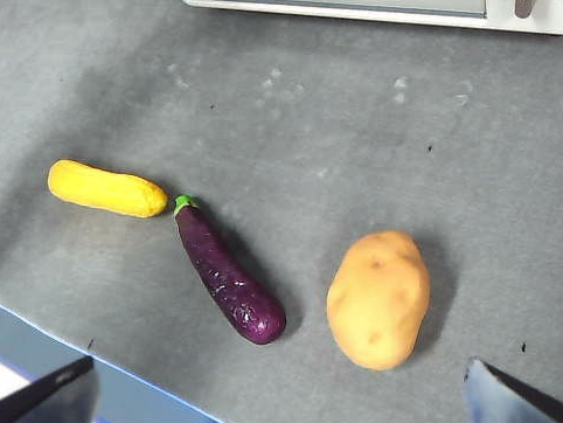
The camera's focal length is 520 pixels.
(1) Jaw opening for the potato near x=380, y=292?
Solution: 0.061 m.
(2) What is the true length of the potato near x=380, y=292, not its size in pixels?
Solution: 0.090 m.
